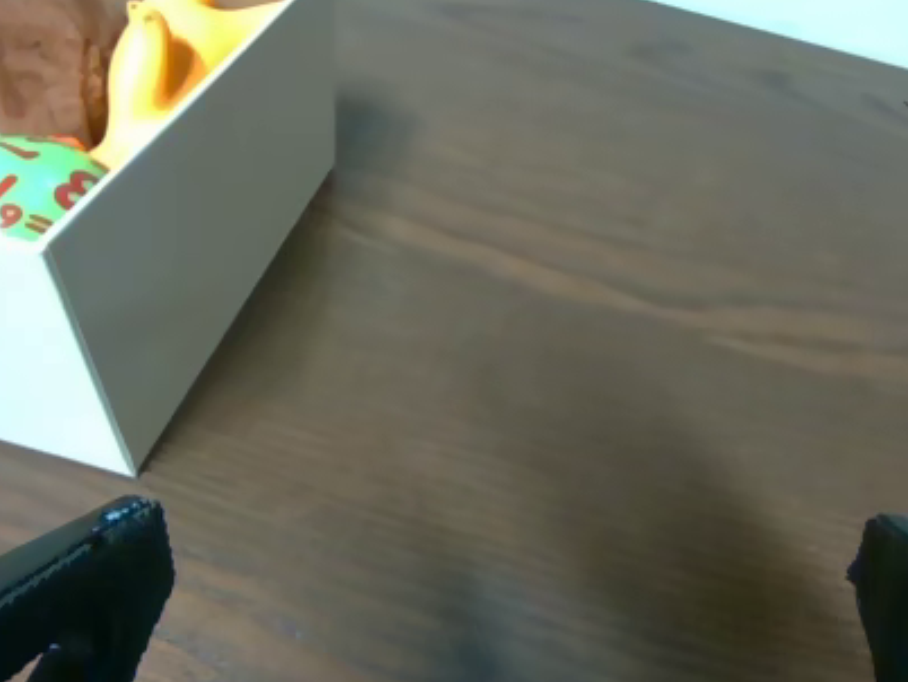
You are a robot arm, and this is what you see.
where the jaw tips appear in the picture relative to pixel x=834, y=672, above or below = Above.
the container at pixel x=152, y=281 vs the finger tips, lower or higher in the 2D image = Higher.
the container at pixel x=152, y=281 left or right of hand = Left.
